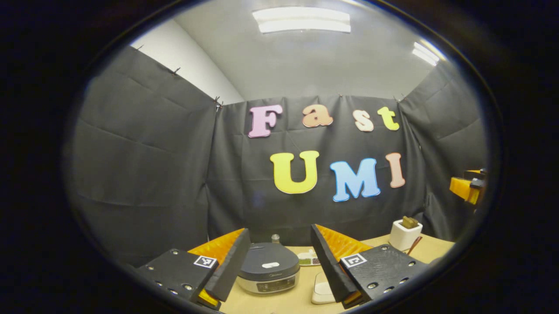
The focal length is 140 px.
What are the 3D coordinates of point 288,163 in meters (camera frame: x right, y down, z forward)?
(0.063, 0.045, 0.967)

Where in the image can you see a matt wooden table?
(288, 301)

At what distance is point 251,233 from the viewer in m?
0.854

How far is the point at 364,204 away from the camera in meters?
0.769

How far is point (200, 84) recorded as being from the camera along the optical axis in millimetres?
1472

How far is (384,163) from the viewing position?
0.832 meters

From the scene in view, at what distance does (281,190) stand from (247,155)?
0.399 m

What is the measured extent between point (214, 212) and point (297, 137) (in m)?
0.920

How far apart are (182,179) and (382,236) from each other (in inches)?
57.53

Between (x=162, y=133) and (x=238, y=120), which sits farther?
(x=238, y=120)

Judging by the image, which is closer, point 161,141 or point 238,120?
point 161,141

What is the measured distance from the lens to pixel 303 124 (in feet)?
3.481

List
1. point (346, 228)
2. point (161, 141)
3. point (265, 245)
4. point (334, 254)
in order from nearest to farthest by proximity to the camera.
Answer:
point (334, 254) < point (265, 245) < point (161, 141) < point (346, 228)

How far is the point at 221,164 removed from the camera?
1.033 m

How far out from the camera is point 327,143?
971 mm

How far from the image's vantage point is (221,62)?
6.054 feet

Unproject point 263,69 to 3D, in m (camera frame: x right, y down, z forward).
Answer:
(-0.299, -1.845, 2.068)

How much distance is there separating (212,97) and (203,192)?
108.5 centimetres
